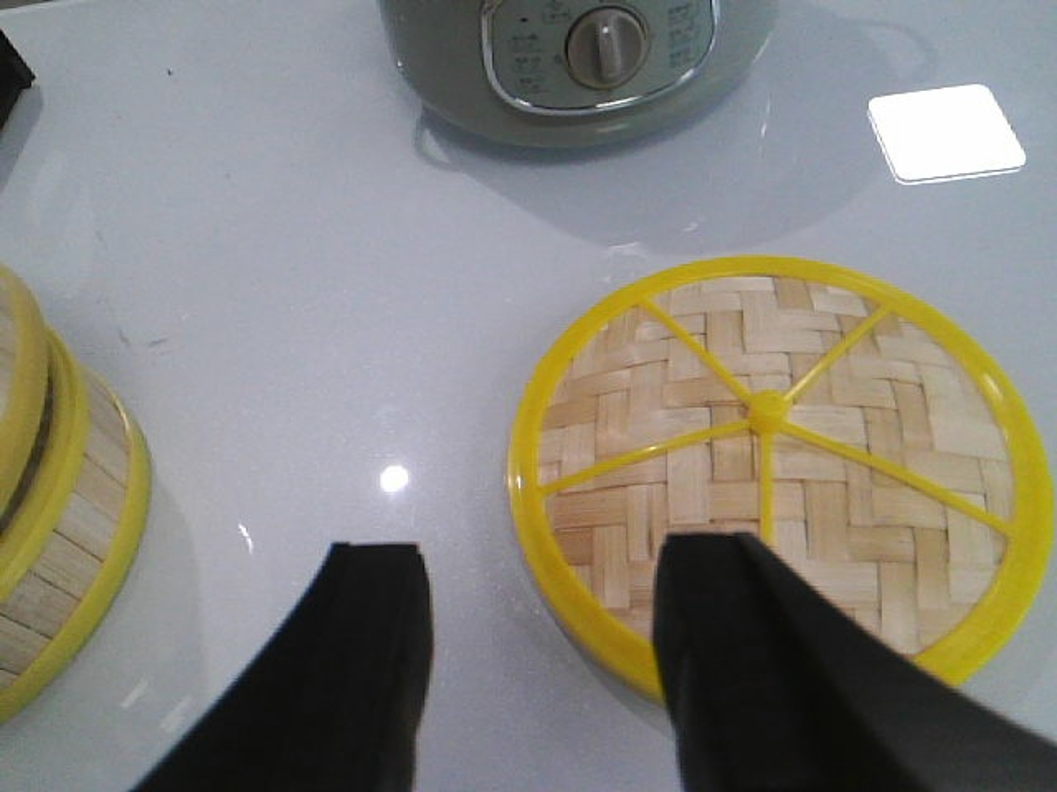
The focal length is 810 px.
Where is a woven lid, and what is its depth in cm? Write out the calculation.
Location: (702, 380)
Edge pixels: (509, 484), (1044, 460)
Span in pixels = sqrt((1044 - 509)^2 + (484 - 460)^2) = 536 px
Real span ≈ 21.5 cm
Depth = focal length * real span / span in pixels = 810 * 21.5 / 536 = 32.5 cm
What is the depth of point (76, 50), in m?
0.65
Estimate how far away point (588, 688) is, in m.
0.32
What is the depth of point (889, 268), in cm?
41.8
